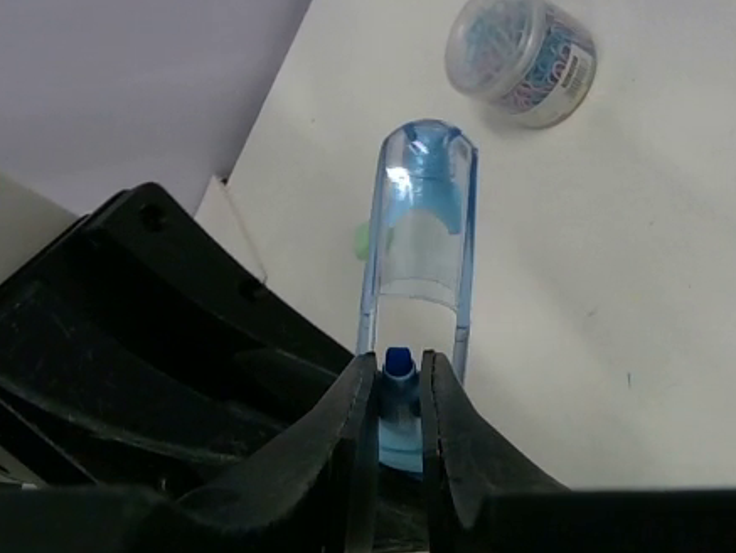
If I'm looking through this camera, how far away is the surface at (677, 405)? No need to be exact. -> ~26 centimetres
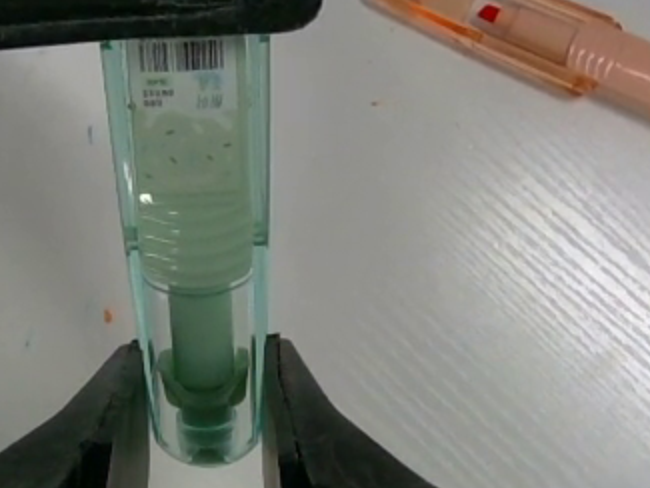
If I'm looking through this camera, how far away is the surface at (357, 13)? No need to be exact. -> ~28 centimetres
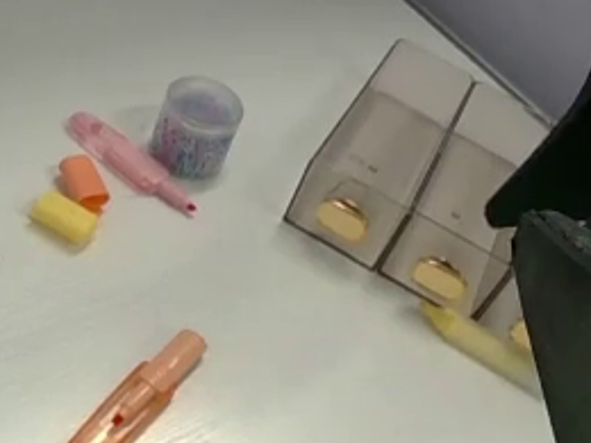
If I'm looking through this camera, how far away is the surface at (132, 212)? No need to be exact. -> ~61 centimetres
